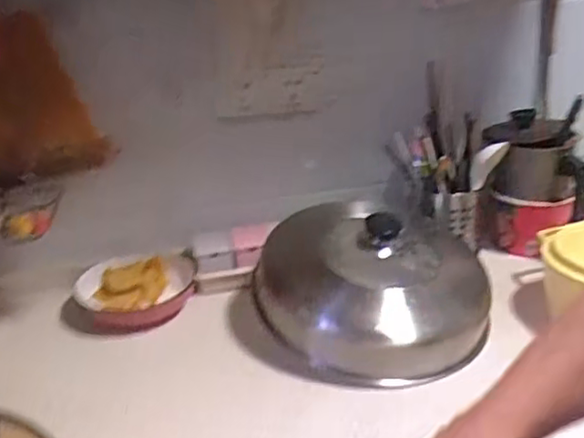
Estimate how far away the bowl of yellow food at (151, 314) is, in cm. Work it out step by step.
Edge pixels: (72, 299), (195, 280)
Physical span ≈ 19.7 cm
Span in the image = √((195 − 72)² + (299 − 280)²) = 124 px
Focal length ≈ 640 px
Depth = focal length × physical span ÷ span in the image = 640 × 19.7 ÷ 124 = 101.7 cm
